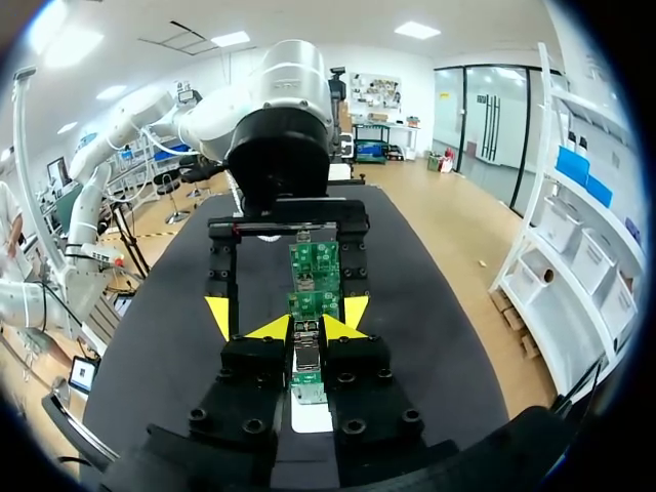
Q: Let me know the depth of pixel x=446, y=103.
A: Roughly 3.222 metres
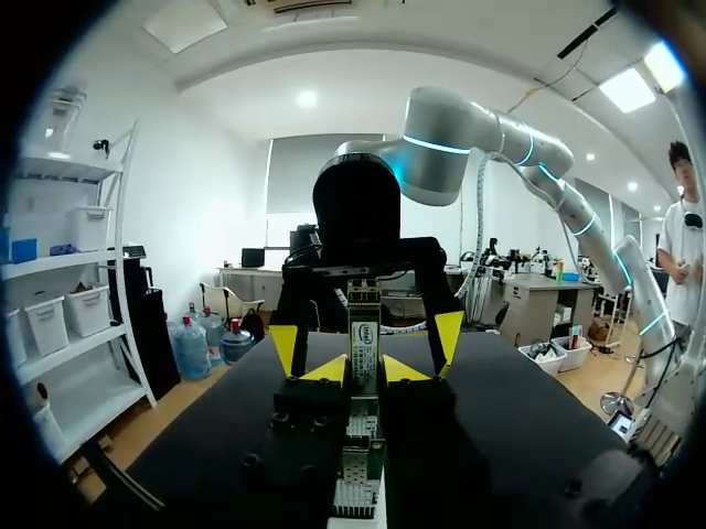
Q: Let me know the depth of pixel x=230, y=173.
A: Roughly 2.459 metres
